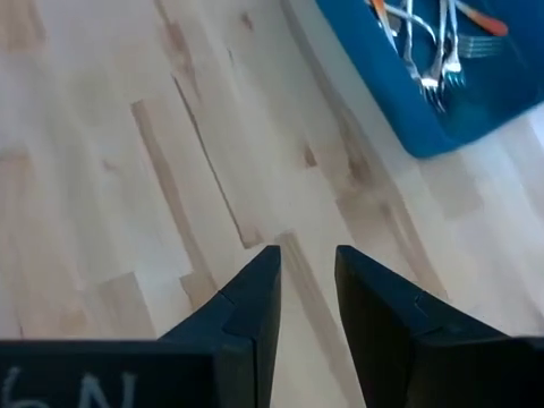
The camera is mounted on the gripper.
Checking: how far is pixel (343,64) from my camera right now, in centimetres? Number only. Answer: 35.0
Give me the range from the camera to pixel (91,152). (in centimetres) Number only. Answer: 30.9
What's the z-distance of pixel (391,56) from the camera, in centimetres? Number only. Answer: 28.9
